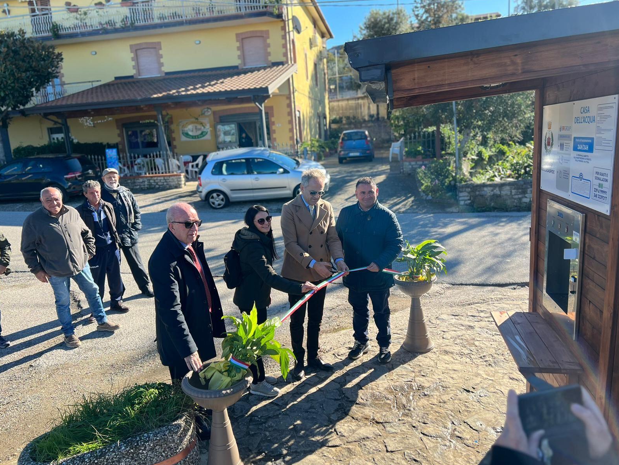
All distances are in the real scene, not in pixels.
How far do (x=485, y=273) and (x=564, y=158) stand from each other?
3885 mm

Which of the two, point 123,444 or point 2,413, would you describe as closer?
point 123,444

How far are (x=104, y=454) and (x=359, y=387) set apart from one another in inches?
84.8

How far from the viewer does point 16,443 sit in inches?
143

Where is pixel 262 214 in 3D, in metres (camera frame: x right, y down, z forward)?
(-0.40, -0.15, 3.80)

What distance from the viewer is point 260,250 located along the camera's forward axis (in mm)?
3769

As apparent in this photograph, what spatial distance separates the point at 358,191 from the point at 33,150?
22.0m

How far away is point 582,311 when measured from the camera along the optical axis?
295cm

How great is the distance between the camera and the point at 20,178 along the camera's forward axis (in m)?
14.5

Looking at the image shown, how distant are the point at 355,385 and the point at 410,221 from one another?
6456 millimetres

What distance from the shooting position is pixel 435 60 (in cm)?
249

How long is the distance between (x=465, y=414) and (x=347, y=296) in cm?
296

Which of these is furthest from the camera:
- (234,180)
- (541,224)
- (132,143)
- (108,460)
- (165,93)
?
(132,143)

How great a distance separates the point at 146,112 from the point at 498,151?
45.2ft

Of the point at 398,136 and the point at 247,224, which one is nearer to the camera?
the point at 247,224

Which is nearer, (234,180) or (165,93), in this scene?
(234,180)

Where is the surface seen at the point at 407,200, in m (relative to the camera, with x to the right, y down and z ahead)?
(2.64, -0.85, 12.10)

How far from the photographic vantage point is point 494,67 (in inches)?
94.9

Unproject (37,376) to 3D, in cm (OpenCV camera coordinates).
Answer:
(-277, 146, 460)

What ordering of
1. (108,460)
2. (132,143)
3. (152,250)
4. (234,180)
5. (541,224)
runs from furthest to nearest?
(132,143) > (234,180) > (152,250) > (541,224) > (108,460)

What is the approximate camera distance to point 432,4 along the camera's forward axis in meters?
16.0

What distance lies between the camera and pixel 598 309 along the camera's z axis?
2731 mm

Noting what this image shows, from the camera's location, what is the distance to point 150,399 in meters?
3.07
